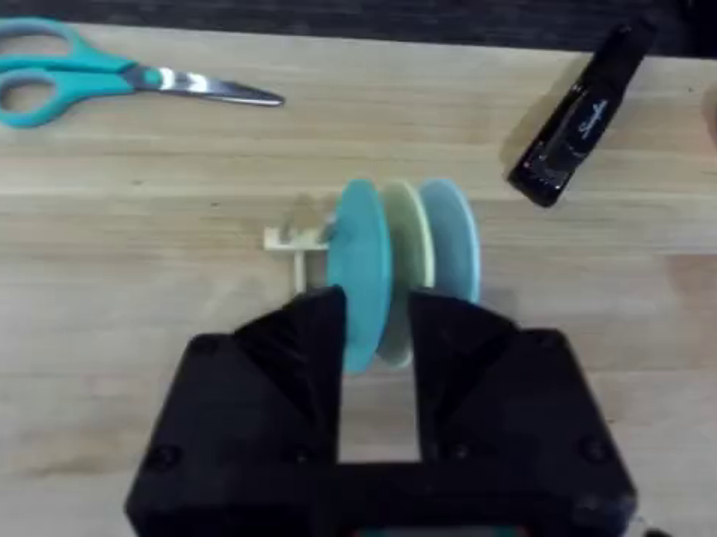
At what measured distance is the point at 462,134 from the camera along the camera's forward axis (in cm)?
42.5

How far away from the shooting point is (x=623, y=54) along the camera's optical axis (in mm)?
420

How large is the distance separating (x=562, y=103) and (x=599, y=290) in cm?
15.1

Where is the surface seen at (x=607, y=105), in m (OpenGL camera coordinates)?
(0.175, 0.115, -0.377)

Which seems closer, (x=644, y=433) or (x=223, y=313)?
(x=223, y=313)

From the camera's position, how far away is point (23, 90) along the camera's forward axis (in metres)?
0.381

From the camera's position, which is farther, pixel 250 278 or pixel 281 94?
pixel 281 94

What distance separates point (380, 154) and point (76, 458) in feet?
0.941

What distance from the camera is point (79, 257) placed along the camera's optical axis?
1.199 feet

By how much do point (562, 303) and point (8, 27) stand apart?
0.441m

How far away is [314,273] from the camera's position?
385 mm

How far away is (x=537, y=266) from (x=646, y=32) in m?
0.213

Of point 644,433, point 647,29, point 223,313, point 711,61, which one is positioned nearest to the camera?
point 223,313

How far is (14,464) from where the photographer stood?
33.7 centimetres

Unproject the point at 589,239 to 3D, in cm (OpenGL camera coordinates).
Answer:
(18.1, 2.3, -42.3)

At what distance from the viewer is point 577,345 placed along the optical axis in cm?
40.4

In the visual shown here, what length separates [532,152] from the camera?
0.416 metres
